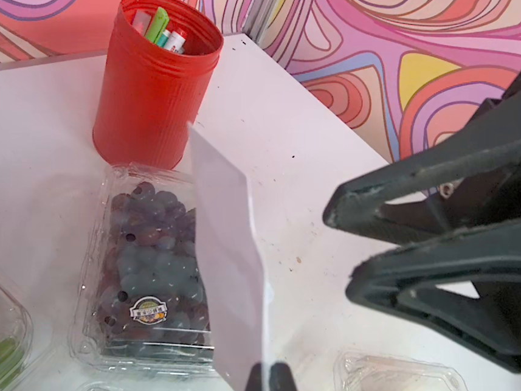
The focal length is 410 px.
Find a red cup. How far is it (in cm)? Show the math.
Location: (153, 81)
Edges: (104, 70), (202, 98)
Span in the image = √((202 − 104)² + (98 − 70)²) = 102 px
Actual span ≈ 10.0 cm
Depth = focal length × actual span / span in the image = 410 × 10.0 / 102 = 40.2 cm
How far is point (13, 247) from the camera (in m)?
0.35
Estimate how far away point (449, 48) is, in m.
0.67
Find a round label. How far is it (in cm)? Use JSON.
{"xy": [149, 311], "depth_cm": 28.9}
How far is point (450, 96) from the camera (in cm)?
69.0
